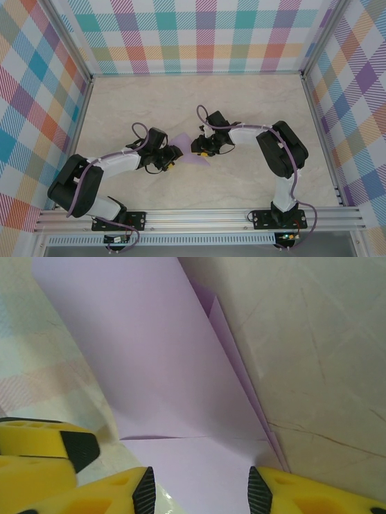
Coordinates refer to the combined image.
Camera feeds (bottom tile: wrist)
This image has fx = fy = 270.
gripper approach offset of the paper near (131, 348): 0.045 meters
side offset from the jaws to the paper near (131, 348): 0.031 meters left
